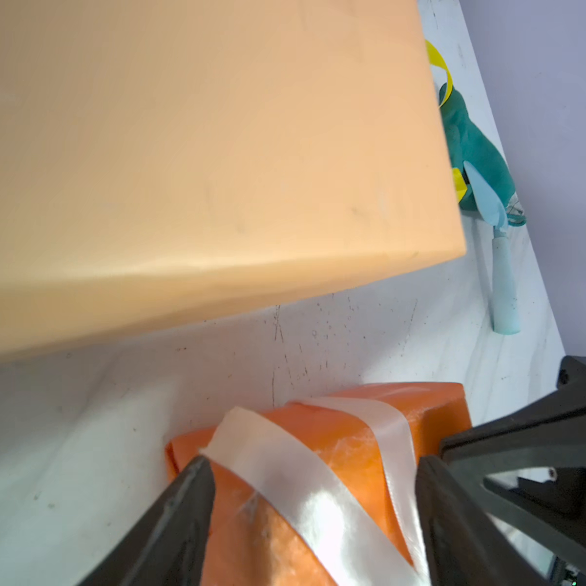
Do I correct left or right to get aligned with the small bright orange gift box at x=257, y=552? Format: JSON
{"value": "left"}
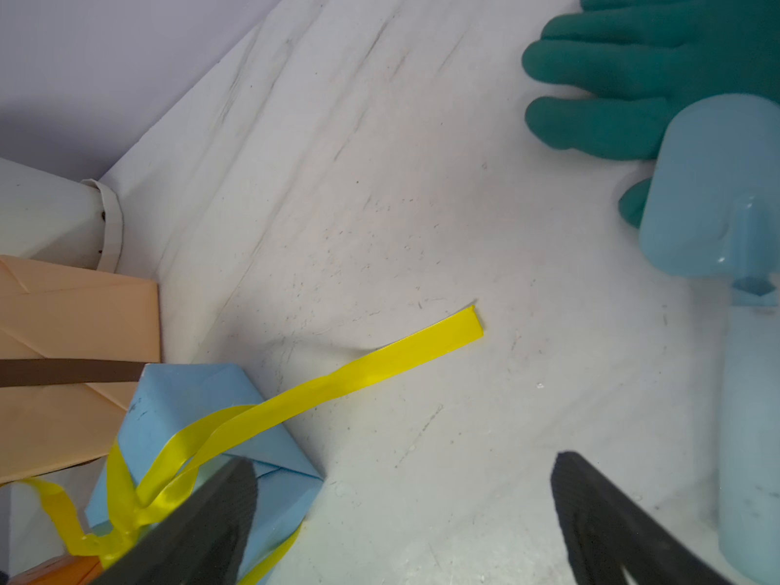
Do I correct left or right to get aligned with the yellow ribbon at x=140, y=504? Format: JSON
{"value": "left"}
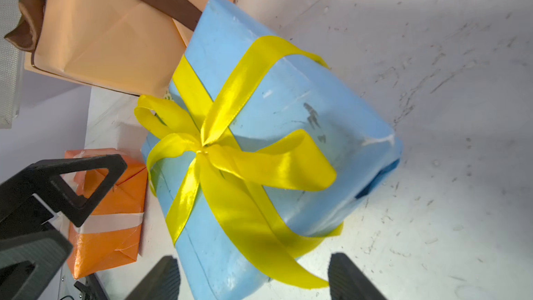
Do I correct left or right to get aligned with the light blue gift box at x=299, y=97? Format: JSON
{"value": "right"}
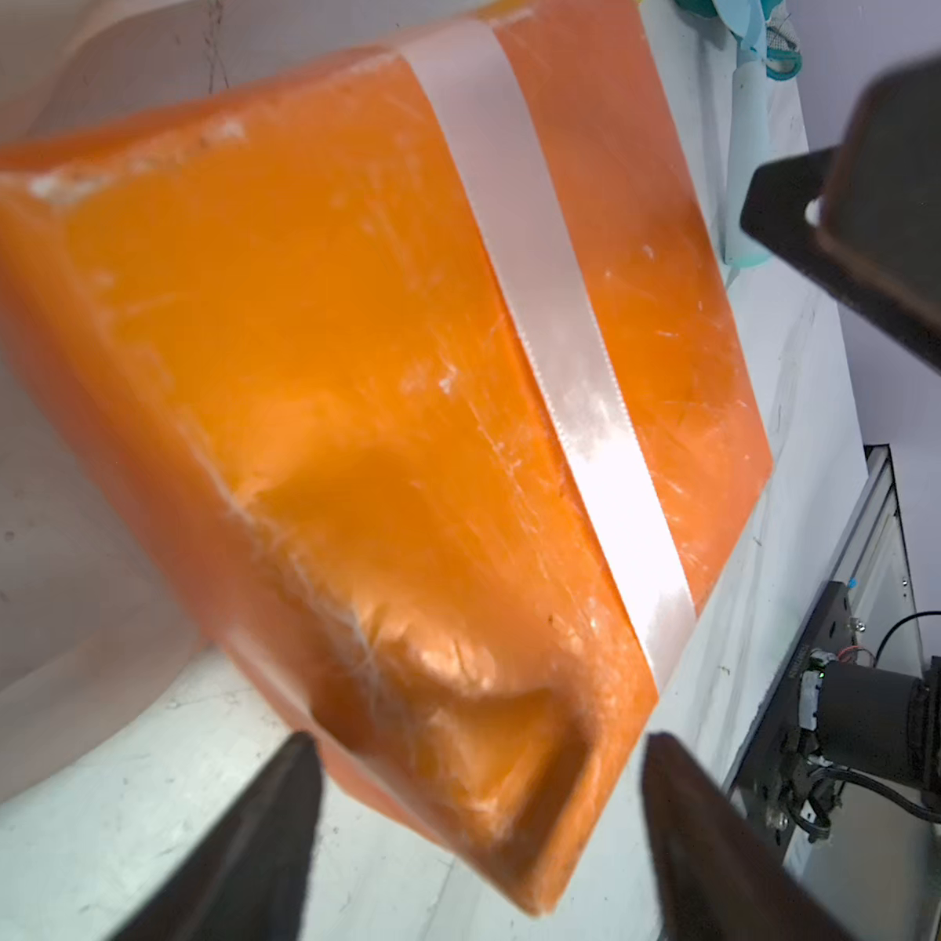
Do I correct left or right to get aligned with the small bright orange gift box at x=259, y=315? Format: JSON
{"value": "left"}
